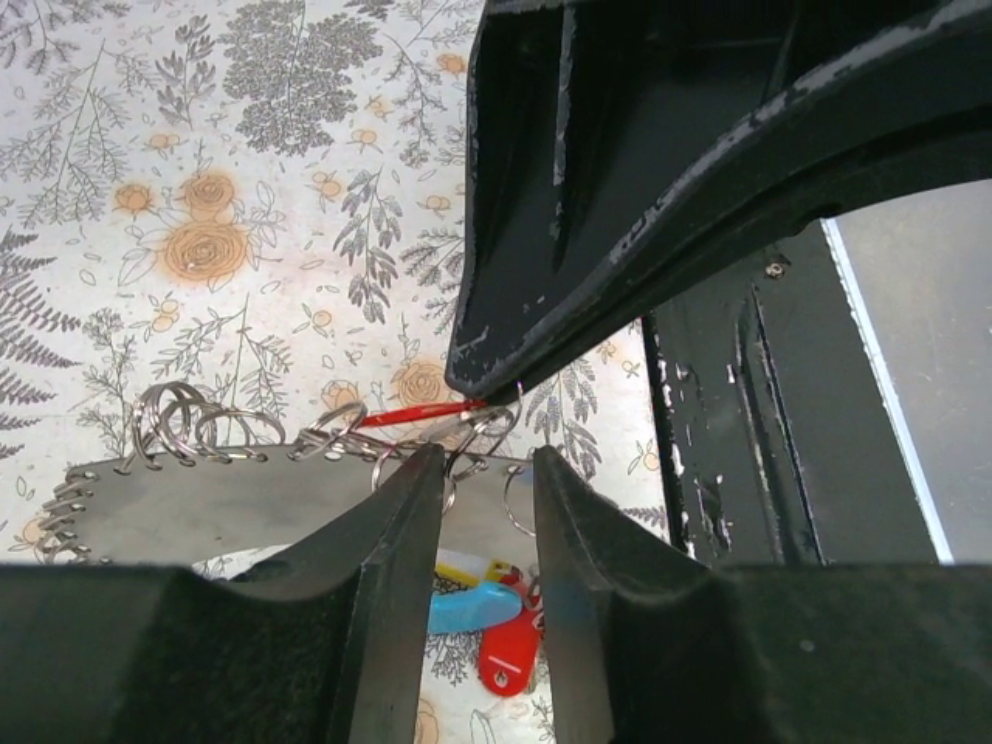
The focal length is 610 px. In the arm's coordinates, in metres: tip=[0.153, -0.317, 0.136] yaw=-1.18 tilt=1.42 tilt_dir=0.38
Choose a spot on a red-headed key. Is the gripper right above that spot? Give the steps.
Red-headed key: pixel (507, 654)
Spot straight below the gripper: (484, 455)
Gap right in the image ≈ 0.019 m
Gap up in the image ≈ -0.034 m
Image right, in the arm's axes = (cos(yaw), sin(yaw)) = (cos(-1.18), sin(-1.18)) = (0.381, -0.925)
Image up, in the arm's axes = (-sin(yaw), cos(yaw)) = (0.925, 0.381)
Move = gap right · image right + gap up · image up = 0.019 · (0.381, -0.925) + (-0.034) · (0.925, 0.381) = (-0.024, -0.031) m
Target = tip + move = (0.153, -0.317) + (-0.024, -0.031) = (0.129, -0.348) m
Length of the move = √((-0.024)² + (-0.031)²) = 0.039 m
Lined up (within 0.02 m)? 0.039 ≥ 0.02, so no
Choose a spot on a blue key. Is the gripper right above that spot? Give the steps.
Blue key: pixel (487, 605)
Spot straight below the gripper: (484, 455)
Gap right in the image ≈ 0.009 m
Gap up in the image ≈ -0.019 m
Image right, in the arm's axes = (cos(yaw), sin(yaw)) = (cos(-1.18), sin(-1.18)) = (0.381, -0.925)
Image up, in the arm's axes = (-sin(yaw), cos(yaw)) = (0.925, 0.381)
Move = gap right · image right + gap up · image up = 0.009 · (0.381, -0.925) + (-0.019) · (0.925, 0.381) = (-0.014, -0.016) m
Target = tip + move = (0.153, -0.317) + (-0.014, -0.016) = (0.139, -0.333) m
Length of the move = √((-0.014)² + (-0.016)²) = 0.021 m
Lined up (within 0.02 m)? 0.021 ≥ 0.02, so no
